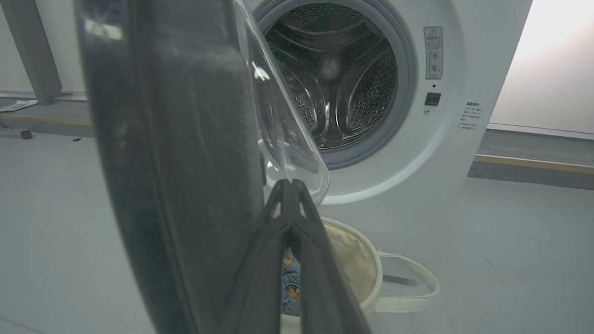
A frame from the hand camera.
Estimate the camera's range to point (22, 126).
=> It's about 145.5 cm away.
How far from the camera would you say point (378, 11) is?
=> Roughly 38.6 cm from the viewpoint.
what is distance of point (432, 209) to the camera
=> Looks like 52.7 cm.
Length of the straight line joining point (378, 11) and point (73, 48)?
=> Just about 200.9 cm.
Estimate depth: point (39, 157).
=> 122.7 cm, roughly.
distance camera point (73, 48)
=> Looks like 150.4 cm.
I'd like to know which is nearer the camera: point (394, 304) or point (390, 129).
=> It looks like point (394, 304) is nearer.
